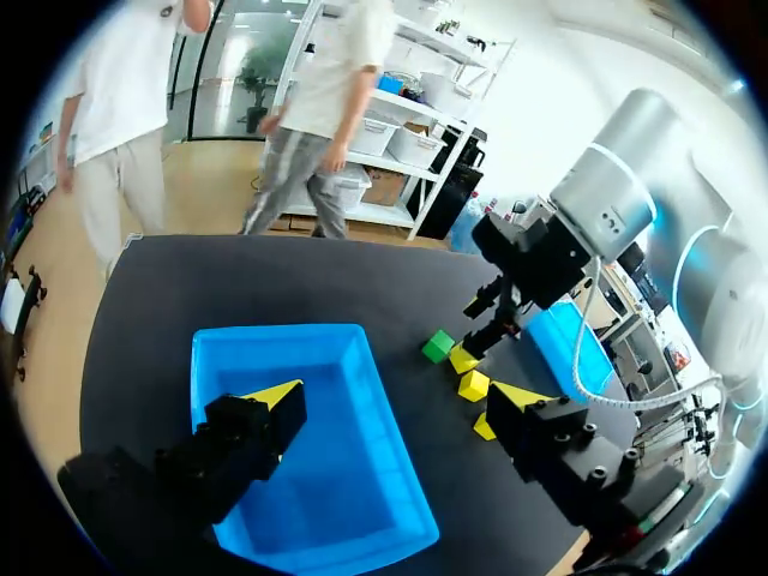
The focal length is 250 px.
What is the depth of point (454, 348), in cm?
35.7
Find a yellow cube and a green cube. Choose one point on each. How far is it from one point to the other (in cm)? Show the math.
Yellow cube: at (473, 389), depth ~ 30.8 cm
Green cube: at (441, 342), depth ~ 34.2 cm
Offset across the image ~ 7.2 cm
Depth offset = 34.2 - 30.8 = 3.4 cm
Total distance = sqrt(offset across the image**2 + depth offset**2) = sqrt(7.2**2 + 3.4**2) = 8.0 cm
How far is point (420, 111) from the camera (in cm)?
113.8
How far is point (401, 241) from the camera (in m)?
1.81
